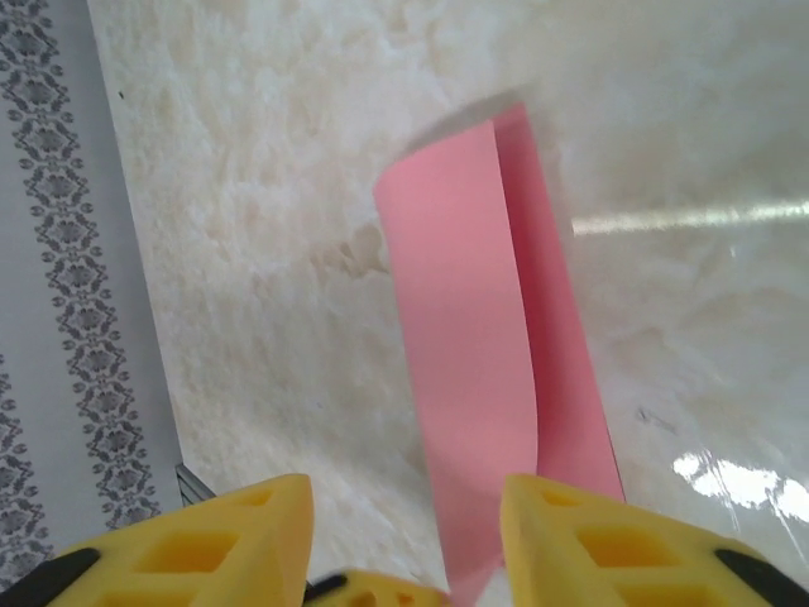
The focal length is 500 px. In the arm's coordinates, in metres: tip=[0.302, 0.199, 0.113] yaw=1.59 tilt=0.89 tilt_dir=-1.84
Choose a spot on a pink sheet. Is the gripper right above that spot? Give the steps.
Pink sheet: pixel (501, 372)
Spot straight below the gripper: (651, 372)
Gap right in the picture ≈ -0.059 m
Gap up in the picture ≈ -0.016 m
Picture right, in the arm's axes = (cos(yaw), sin(yaw)) = (cos(1.59), sin(1.59)) = (-0.019, 1.000)
Picture up, in the arm's axes = (-sin(yaw), cos(yaw)) = (-1.000, -0.019)
Move = gap right * picture right + gap up * picture up = -0.059 * (-0.019, 1.000) + (-0.016) * (-1.000, -0.019) = (0.017, -0.059) m
Target = tip + move = (0.302, 0.199) + (0.017, -0.059) = (0.319, 0.140) m
Length of the move = sqrt(0.017^2 + (-0.059)^2) = 0.061 m
Lined up (within 0.02 m)? 0.061 >= 0.02, so no
